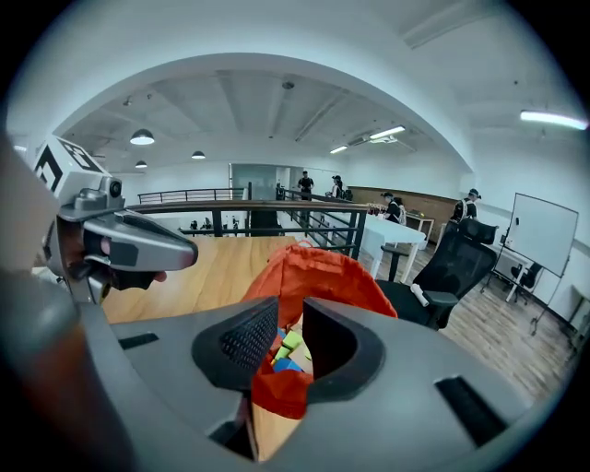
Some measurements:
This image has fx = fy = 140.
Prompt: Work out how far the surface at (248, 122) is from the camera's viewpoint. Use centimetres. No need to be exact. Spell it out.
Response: Four hundred fifty centimetres.

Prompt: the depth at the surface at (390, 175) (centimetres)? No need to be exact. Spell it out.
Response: Four hundred thirty-eight centimetres.

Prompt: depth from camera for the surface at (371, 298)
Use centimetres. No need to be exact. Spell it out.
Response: Sixteen centimetres.

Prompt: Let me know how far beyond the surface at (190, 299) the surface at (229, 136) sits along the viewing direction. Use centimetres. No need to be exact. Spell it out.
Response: Four hundred eighty-eight centimetres.

